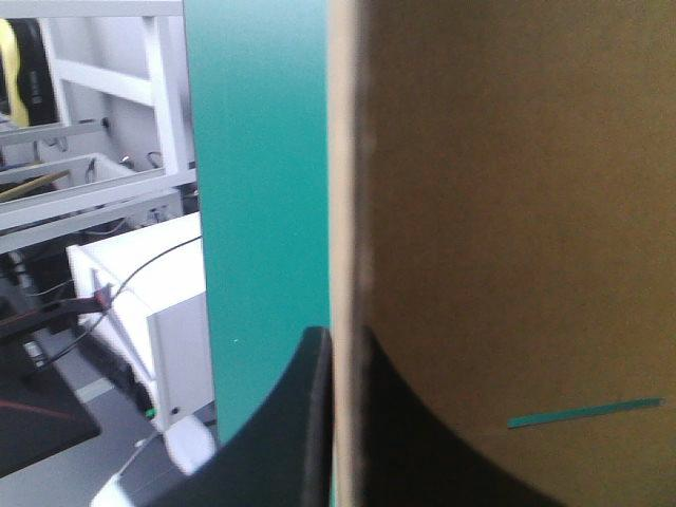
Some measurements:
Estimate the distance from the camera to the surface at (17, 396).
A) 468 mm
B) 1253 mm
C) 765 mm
B
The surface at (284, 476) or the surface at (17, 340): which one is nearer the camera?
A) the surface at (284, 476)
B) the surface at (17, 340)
A
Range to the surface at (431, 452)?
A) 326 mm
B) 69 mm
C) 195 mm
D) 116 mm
B
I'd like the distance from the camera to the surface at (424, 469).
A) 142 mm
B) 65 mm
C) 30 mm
B
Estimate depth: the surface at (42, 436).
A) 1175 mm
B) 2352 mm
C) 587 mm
A
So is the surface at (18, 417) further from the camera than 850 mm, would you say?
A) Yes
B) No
A
